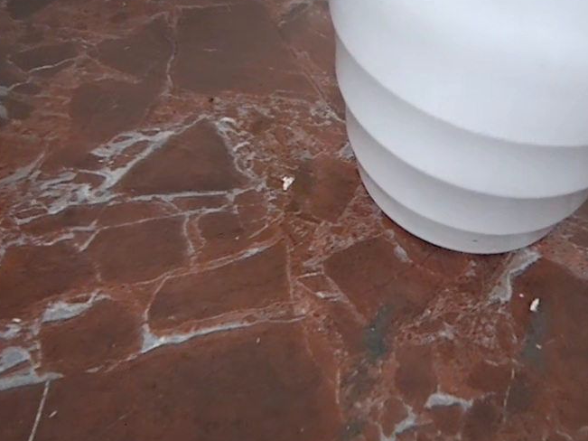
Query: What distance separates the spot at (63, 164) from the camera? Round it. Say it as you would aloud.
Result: Twenty-four centimetres
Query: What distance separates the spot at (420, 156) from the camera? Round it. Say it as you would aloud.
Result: Eighteen centimetres
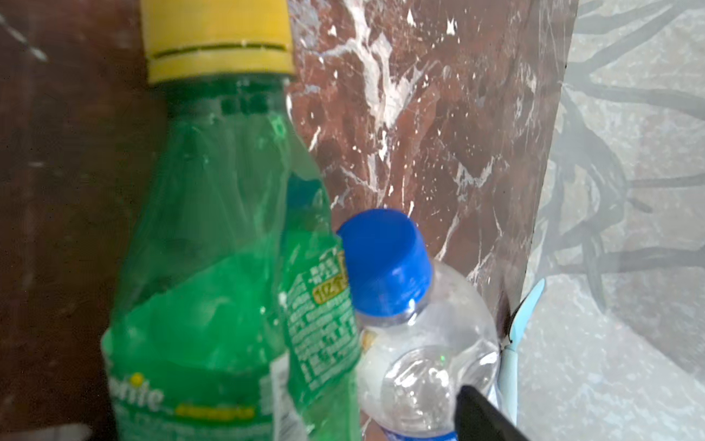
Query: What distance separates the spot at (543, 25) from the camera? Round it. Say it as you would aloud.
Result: Forty centimetres
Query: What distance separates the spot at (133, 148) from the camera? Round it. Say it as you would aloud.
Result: Eight centimetres
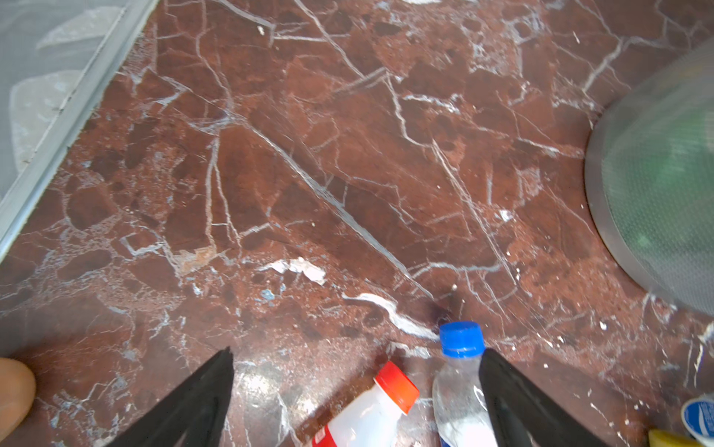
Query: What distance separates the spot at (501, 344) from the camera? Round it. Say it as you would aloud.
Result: Twenty-one centimetres
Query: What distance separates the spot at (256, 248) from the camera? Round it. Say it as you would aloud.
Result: Twenty-one centimetres
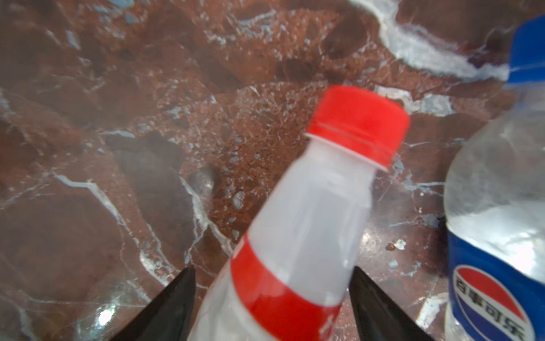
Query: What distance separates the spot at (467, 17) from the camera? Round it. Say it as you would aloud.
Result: Seven centimetres
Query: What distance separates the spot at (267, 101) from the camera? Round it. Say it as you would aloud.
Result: Eight centimetres
